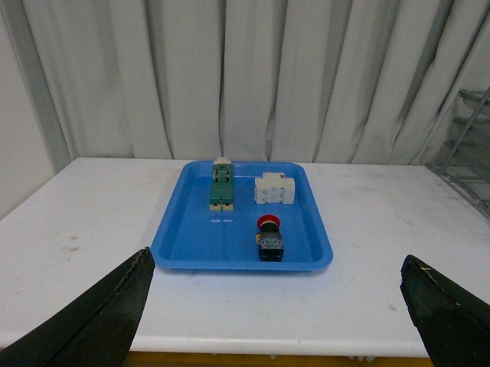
The blue tray at column 197, row 237 is on the left or the right of the end effector?
A: left
B: right
Answer:
A
Along the gripper's pointing direction, would the blue tray at column 197, row 237 lie beyond a 20 centimeters advance?
A: No
B: Yes
Answer:
B
